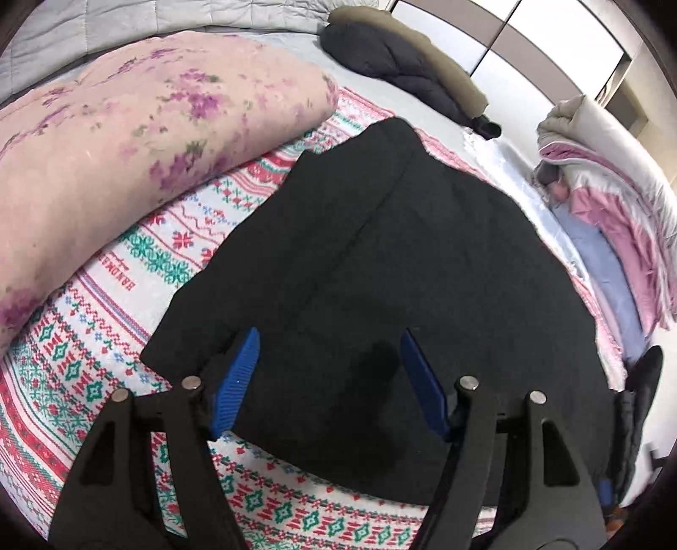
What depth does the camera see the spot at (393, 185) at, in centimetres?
The depth is 21.0 cm.

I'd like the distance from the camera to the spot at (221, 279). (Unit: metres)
I'd say 0.131 m.

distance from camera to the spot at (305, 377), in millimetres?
Estimated at 122 mm.

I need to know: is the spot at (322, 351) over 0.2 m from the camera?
no

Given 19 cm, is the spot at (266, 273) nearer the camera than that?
yes

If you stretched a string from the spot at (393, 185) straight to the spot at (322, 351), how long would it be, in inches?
approx 5.9 in

